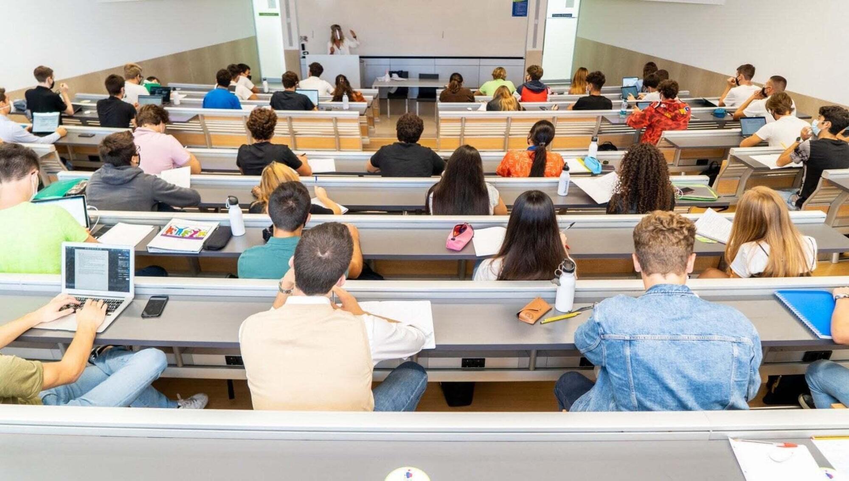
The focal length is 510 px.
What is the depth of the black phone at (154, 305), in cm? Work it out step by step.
Edge pixels: (141, 317), (168, 296)
Physical size across the view ≈ 15.1 cm
Size in pixels = sqrt((168 - 141)^2 + (317 - 296)^2) = 34 px
Depth = focal length * physical size / size in pixels = 510 * 15.1 / 34 = 226.5 cm
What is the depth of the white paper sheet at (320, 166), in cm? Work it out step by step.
Edge pixels: (309, 164), (335, 163)
Physical size across the view ≈ 24.0 cm
Size in pixels = sqrt((335 - 309)^2 + (164 - 163)^2) = 26 px
Depth = focal length * physical size / size in pixels = 510 * 24.0 / 26 = 470.8 cm
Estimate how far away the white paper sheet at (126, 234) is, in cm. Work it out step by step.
Edge pixels: (98, 240), (154, 228)
Physical size across the view ≈ 34.5 cm
Size in pixels = sqrt((154 - 98)^2 + (240 - 228)^2) = 57 px
Depth = focal length * physical size / size in pixels = 510 * 34.5 / 57 = 308.7 cm
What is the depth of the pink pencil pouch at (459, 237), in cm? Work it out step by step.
Edge pixels: (470, 224), (447, 250)
Physical size across the view ≈ 20.1 cm
Size in pixels = sqrt((470 - 447)^2 + (250 - 224)^2) = 35 px
Depth = focal length * physical size / size in pixels = 510 * 20.1 / 35 = 292.9 cm
